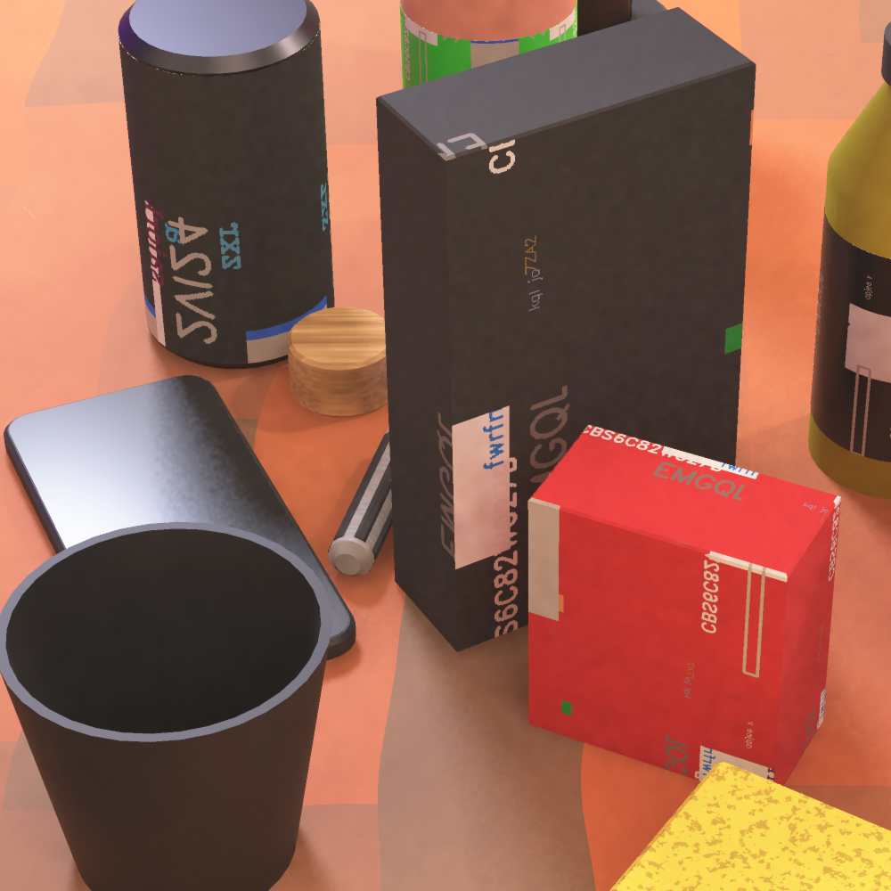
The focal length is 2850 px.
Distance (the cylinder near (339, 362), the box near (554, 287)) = 16.1 centimetres
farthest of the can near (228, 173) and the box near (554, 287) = the can
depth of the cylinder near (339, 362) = 94.6 centimetres
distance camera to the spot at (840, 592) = 88.0 centimetres
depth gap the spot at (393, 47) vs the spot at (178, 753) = 44.0 centimetres
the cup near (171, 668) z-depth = 80.5 centimetres
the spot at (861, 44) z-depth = 115.5 centimetres
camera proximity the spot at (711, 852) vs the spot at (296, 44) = the spot at (711, 852)
